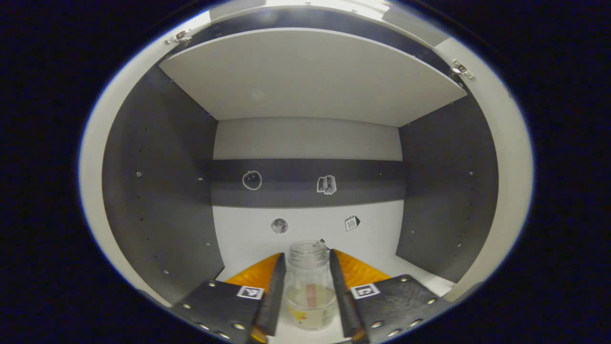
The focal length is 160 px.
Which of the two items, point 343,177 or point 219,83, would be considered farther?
point 343,177

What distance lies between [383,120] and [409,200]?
0.25 meters

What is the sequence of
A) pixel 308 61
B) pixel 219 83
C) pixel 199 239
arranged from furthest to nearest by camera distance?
pixel 199 239
pixel 219 83
pixel 308 61

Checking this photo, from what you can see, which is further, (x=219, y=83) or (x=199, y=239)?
(x=199, y=239)

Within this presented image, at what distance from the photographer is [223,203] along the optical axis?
30.3 cm

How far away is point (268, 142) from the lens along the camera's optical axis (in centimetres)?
32.4

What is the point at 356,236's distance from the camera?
33.7 centimetres

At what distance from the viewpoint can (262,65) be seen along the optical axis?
161 mm

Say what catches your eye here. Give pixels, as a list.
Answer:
- clear bottle (308, 291)

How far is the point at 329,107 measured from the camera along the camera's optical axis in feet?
0.97

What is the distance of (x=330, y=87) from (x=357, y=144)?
0.574ft

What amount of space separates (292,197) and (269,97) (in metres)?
0.24

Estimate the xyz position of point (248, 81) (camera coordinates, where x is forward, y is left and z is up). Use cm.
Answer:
(19.6, 9.3, 17.5)

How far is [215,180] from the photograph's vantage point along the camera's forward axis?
30.3 cm

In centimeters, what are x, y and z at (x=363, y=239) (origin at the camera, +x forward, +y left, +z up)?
(33.9, -15.1, -18.7)

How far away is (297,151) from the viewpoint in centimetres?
33.0

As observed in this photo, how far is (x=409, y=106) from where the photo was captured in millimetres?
250

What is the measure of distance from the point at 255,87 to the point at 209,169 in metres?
0.22
